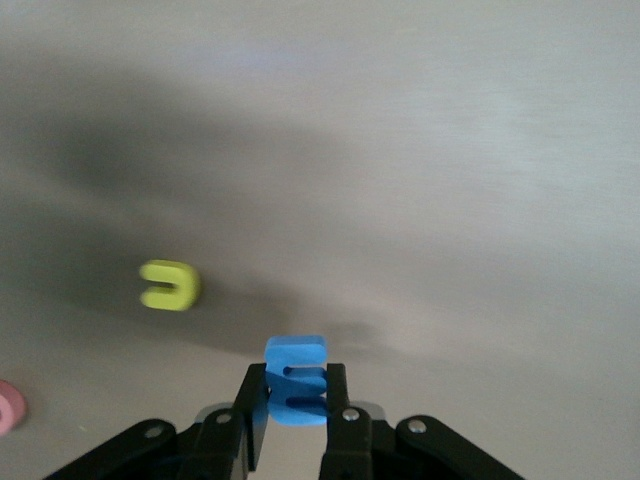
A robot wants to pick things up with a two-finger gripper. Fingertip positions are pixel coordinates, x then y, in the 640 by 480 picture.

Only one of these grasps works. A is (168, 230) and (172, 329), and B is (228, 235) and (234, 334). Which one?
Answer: A

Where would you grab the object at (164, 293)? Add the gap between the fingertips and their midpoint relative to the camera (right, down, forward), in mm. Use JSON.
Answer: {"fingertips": [[128, 278], [217, 285]], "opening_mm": 45, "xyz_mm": [-74, 20, 190]}

